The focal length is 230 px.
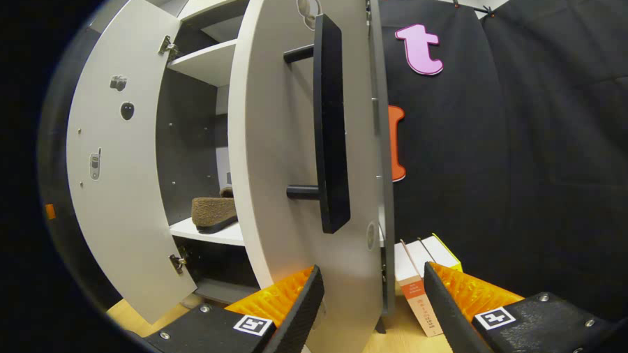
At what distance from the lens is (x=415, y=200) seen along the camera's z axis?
78.1cm

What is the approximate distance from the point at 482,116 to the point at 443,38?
47.7cm

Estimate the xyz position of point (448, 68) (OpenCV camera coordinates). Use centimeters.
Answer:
(55.7, -53.6, 73.0)

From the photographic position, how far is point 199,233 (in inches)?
18.05

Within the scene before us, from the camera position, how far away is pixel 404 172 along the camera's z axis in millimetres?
783

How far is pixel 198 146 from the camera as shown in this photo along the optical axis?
63.7 cm

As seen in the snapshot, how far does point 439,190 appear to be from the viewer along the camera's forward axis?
0.76m

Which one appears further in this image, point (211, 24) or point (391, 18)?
point (391, 18)

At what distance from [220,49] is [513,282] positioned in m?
1.48

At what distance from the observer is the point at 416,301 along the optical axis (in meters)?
0.35

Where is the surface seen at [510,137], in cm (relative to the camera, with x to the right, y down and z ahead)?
(86.5, -18.8, 69.7)

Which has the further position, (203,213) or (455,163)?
(455,163)

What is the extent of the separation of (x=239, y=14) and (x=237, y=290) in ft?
2.84

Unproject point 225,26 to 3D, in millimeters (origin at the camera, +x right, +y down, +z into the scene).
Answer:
(-316, -503, 508)

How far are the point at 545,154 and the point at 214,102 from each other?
4.245 feet

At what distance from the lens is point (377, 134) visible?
343 millimetres

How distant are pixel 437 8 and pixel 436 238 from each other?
1255 millimetres

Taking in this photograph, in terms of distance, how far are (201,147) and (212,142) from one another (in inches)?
2.57

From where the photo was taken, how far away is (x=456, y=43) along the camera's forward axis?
0.71 m

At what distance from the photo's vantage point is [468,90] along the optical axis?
717 mm

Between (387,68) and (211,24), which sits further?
(387,68)
